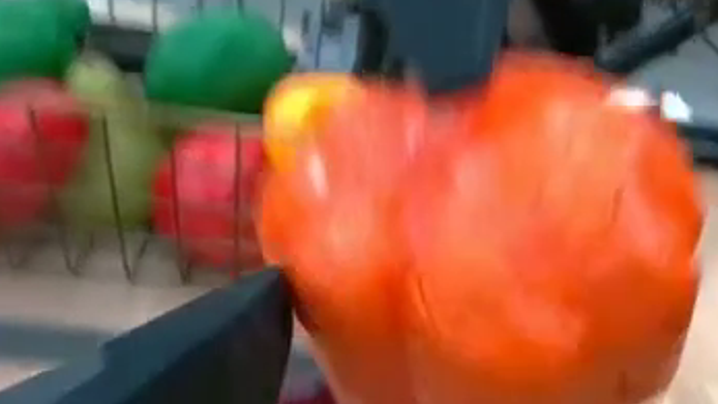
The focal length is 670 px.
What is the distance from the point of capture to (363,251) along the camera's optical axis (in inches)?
4.02

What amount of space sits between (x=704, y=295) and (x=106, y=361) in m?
0.456

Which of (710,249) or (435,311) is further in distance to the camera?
(710,249)

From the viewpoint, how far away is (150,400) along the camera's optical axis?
7.4cm

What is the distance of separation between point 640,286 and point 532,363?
1.9 cm

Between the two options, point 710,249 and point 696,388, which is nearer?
point 696,388

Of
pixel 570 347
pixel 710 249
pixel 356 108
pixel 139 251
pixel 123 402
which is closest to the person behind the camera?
pixel 123 402

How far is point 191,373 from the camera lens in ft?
0.269

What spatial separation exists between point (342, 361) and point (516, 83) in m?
0.054

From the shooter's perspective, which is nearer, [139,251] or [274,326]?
[274,326]

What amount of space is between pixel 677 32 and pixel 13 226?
503 millimetres

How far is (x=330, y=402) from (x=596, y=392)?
20.1 centimetres

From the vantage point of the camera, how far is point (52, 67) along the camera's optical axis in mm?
391

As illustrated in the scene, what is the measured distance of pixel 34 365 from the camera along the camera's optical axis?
339 millimetres

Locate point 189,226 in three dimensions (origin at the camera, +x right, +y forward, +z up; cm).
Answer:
(-8.7, 37.2, -1.3)

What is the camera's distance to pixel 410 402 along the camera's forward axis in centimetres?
10.7

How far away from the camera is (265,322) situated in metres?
0.101

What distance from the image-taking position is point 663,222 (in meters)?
0.095

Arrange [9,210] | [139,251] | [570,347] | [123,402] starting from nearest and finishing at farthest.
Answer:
[123,402]
[570,347]
[9,210]
[139,251]

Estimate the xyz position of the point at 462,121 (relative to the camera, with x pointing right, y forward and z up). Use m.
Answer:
(0.017, 0.108, 0.013)

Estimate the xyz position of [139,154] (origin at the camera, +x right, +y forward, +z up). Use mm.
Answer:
(-118, 391, 27)

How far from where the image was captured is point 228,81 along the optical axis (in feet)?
1.264

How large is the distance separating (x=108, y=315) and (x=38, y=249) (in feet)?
0.220
